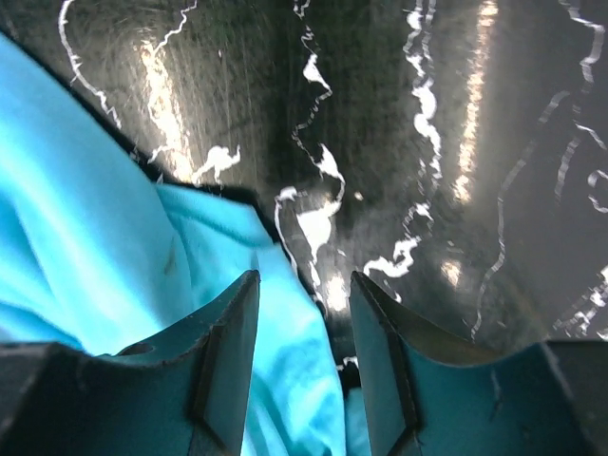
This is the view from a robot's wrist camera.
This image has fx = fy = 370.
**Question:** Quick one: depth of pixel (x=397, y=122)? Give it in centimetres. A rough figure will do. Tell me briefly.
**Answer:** I'd say 13 cm.

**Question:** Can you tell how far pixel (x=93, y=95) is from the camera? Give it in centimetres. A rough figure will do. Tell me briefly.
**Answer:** Approximately 12 cm.

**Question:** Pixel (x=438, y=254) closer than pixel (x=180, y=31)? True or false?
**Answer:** false

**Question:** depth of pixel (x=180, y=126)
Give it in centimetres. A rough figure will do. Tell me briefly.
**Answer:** Pixel (x=180, y=126) sits about 13 cm away.

